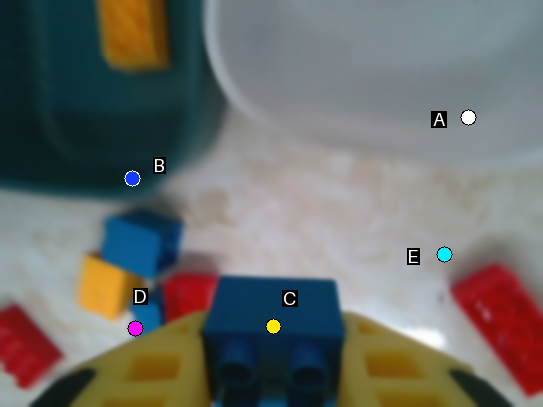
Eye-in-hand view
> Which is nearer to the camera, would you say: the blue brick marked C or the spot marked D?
The blue brick marked C.
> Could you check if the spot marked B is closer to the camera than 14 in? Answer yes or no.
Yes.
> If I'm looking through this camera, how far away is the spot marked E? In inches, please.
7.7 in.
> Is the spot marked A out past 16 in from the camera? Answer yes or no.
No.
